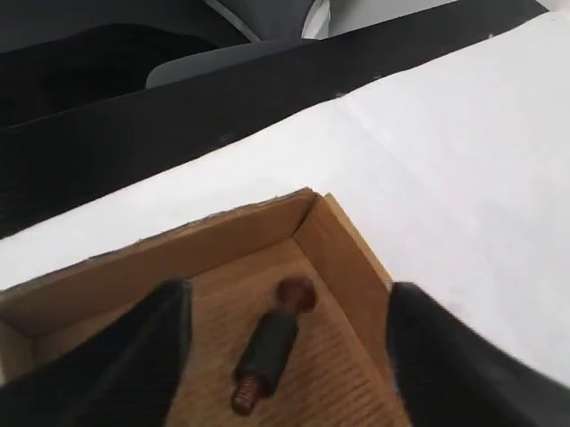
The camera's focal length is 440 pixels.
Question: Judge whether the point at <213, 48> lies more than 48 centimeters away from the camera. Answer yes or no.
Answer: Yes

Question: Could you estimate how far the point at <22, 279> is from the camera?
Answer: 20.1 centimeters

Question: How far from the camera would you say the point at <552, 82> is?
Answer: 43.5 centimeters

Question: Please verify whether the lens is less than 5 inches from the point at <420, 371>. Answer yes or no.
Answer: Yes

